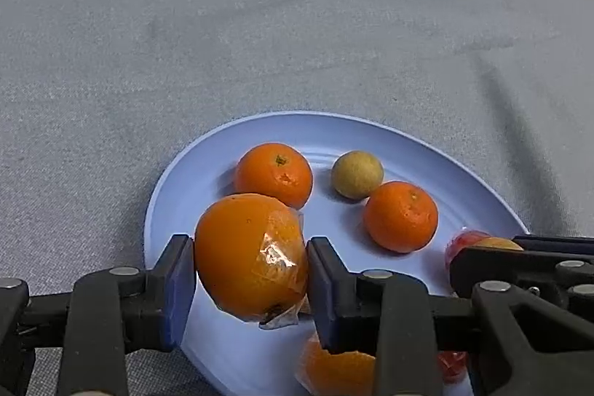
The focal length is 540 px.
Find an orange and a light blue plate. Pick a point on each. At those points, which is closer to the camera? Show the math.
Orange: pixel (247, 244), depth: about 14.3 cm
Light blue plate: pixel (242, 359), depth: about 19.9 cm
Comparison: 14.3 < 19.9
Answer: orange
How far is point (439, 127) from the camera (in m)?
0.37
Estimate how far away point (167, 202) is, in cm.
23.6
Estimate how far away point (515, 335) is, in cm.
7.4
